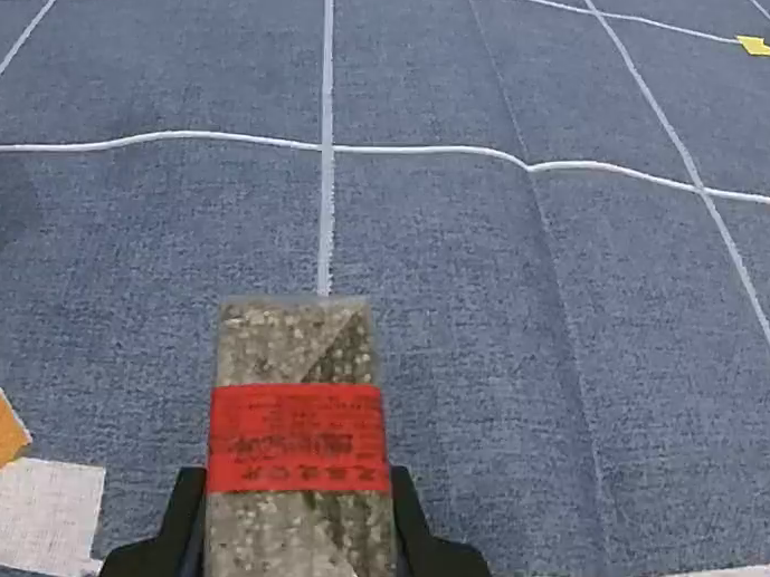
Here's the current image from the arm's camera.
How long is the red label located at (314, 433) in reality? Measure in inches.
1.0 inches
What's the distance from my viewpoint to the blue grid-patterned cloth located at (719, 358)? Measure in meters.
0.148 meters
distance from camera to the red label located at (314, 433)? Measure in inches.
3.9 inches
